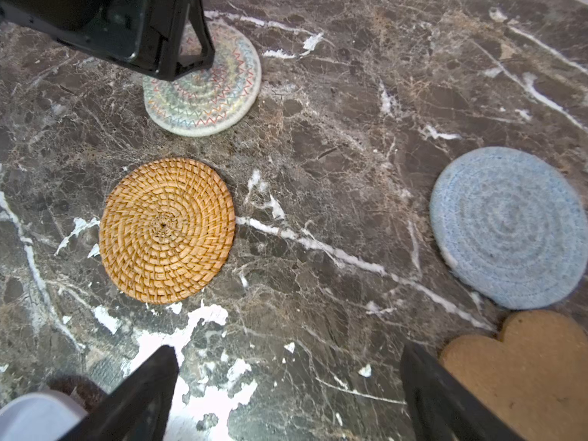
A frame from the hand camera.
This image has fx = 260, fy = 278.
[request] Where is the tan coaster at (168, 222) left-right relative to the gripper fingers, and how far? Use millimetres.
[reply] Left 89 millimetres
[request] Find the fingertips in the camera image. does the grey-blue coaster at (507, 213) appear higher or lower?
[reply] Higher
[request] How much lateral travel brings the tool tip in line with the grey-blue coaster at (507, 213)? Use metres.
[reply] Right 0.160 metres
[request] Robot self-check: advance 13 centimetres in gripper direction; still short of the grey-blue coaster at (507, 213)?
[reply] No
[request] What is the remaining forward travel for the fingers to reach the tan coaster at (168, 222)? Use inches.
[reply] Roughly 4.5 inches
